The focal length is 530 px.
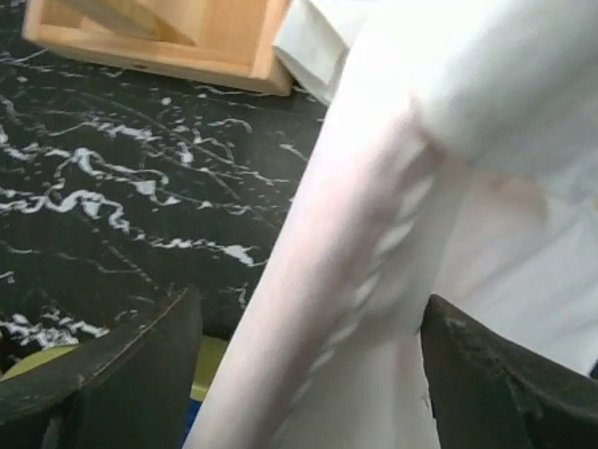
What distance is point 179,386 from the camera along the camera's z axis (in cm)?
13.3

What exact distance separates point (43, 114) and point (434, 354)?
500 mm

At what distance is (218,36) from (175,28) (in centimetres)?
3.9

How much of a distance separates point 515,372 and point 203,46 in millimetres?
434

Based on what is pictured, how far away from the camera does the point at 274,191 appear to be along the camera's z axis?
448mm

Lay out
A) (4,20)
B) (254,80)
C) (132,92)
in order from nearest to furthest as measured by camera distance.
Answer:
(254,80), (132,92), (4,20)

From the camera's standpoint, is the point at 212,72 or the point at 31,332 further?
the point at 31,332

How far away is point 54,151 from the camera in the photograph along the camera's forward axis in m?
0.52

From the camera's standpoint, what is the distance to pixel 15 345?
1.718 ft

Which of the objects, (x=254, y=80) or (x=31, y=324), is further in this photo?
(x=31, y=324)

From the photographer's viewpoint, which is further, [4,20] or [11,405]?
[4,20]

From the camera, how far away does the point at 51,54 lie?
519mm

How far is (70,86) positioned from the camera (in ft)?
1.68

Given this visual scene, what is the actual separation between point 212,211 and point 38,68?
0.24 m

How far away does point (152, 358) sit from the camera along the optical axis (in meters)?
0.11

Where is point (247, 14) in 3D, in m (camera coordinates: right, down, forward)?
(-0.044, -0.180, 0.453)

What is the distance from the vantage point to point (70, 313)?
50.5cm

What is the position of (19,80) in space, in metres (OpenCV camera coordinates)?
(-0.278, -0.143, 0.530)

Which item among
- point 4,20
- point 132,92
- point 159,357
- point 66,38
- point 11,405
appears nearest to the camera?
point 11,405

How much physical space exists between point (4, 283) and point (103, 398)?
0.52 m

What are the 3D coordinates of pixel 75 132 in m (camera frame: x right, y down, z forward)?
(-0.214, -0.088, 0.509)

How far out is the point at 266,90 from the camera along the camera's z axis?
437 millimetres

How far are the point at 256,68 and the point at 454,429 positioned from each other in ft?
1.09
